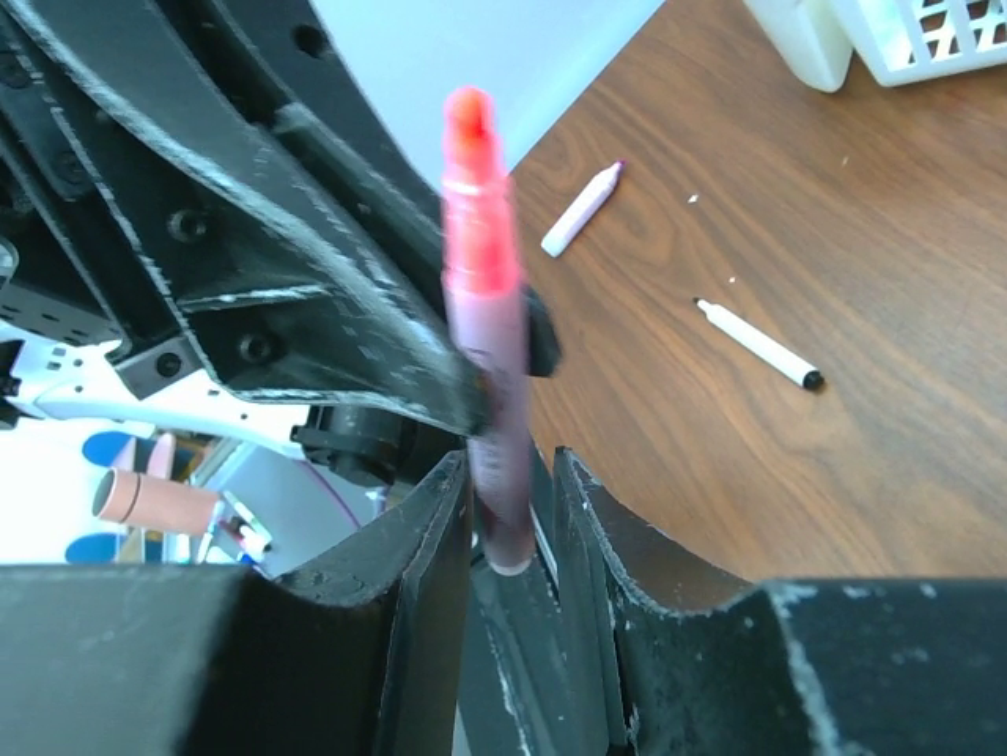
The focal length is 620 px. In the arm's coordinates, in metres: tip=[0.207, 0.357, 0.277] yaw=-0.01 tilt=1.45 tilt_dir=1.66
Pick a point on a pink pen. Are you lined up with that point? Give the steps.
Pink pen: at (488, 318)
Where the gripper would land if lowered straight down: (510, 462)
Offset right in the picture ≈ 0.040 m (measured parallel to the ground, though from here the point appears left of the landing spot)
Offset up in the picture ≈ -0.007 m (measured parallel to the ground, though from here the point appears above the landing spot)
Picture right, in the arm's axes = (cos(yaw), sin(yaw)) = (cos(-0.01), sin(-0.01)) = (1.000, -0.010)
Picture up, in the arm's axes = (-sin(yaw), cos(yaw)) = (0.010, 1.000)
Move = offset right * picture right + offset up * picture up = 0.040 * (1.000, -0.010) + (-0.007) * (0.010, 1.000) = (0.040, -0.007) m
New position = tip + move = (0.207, 0.357) + (0.040, -0.007) = (0.247, 0.350) m
Distance to move = sqrt(0.040^2 + (-0.007)^2) = 0.041 m
Lined up (within 0.02 m)? 0.041 >= 0.02, so no
